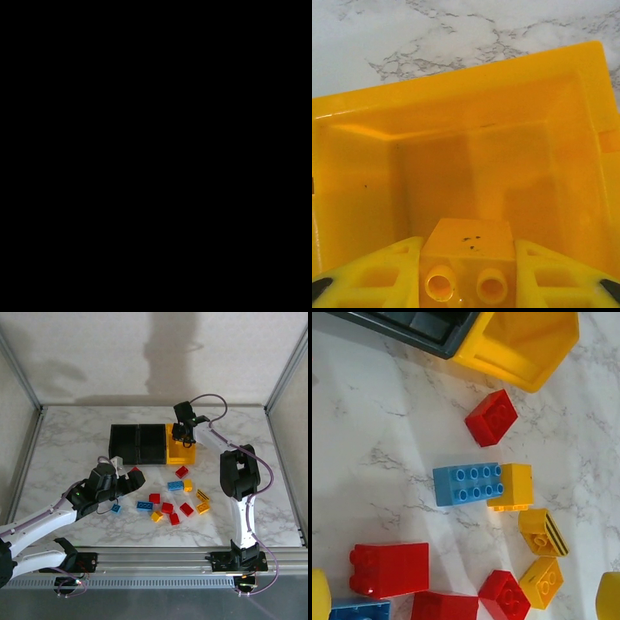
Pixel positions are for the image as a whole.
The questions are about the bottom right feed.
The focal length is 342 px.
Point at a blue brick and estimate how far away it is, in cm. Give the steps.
Position in the image: (467, 483)
Edges: (466, 465), (470, 502)
Apparent size = √((470 − 466)² + (502 − 465)²) = 37 px
Real size ≈ 3.1 cm
Distance from the camera = focal length × real size / apparent size = 342 × 3.1 / 37 = 28.7 cm
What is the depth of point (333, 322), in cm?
22.8
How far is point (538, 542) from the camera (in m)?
0.36
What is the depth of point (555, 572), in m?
0.36
